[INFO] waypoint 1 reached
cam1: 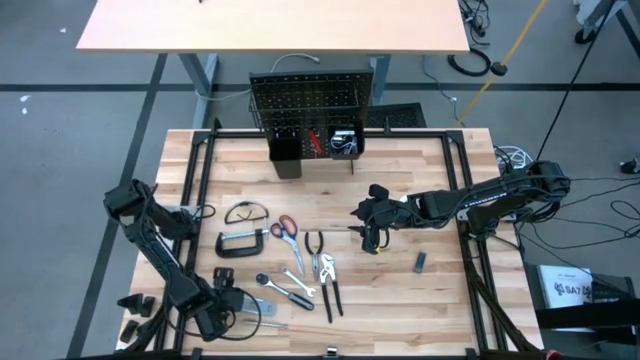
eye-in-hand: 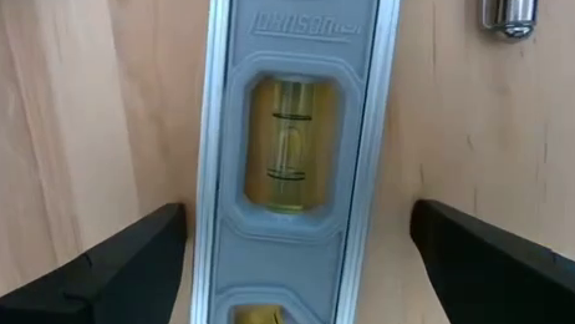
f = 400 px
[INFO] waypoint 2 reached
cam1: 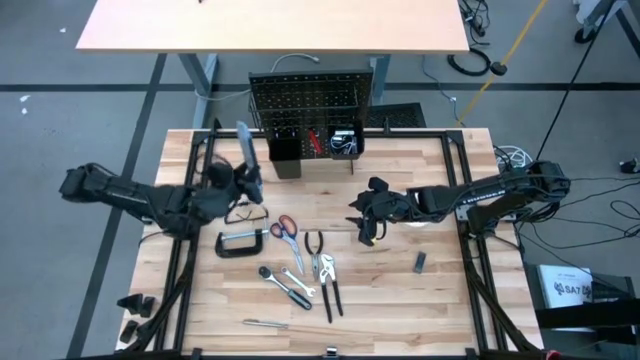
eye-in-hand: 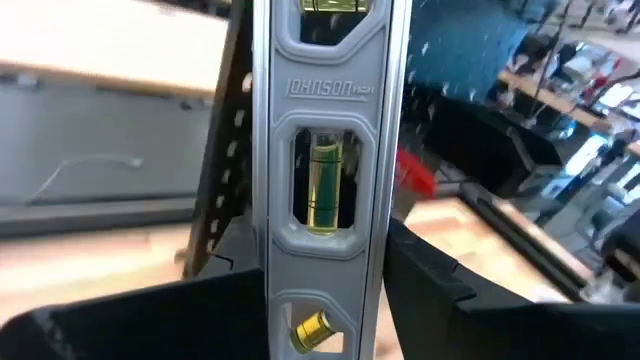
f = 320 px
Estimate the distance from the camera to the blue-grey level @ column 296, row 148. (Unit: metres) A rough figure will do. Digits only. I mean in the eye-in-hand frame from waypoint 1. 0.09
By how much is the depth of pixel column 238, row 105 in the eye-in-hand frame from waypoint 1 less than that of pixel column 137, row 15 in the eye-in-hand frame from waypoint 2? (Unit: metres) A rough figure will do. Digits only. 0.99
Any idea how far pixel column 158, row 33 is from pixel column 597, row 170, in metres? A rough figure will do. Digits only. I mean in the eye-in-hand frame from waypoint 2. 2.69
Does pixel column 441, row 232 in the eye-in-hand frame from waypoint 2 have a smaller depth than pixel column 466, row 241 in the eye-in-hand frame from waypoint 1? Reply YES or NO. NO.
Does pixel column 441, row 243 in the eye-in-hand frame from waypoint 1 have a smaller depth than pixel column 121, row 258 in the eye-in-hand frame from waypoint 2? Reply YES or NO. YES.
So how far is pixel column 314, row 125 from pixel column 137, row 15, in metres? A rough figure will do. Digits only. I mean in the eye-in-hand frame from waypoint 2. 1.28
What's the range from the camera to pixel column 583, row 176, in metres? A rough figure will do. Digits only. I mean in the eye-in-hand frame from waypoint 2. 2.25
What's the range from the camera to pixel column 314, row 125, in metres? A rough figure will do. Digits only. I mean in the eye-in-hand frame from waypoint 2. 0.09
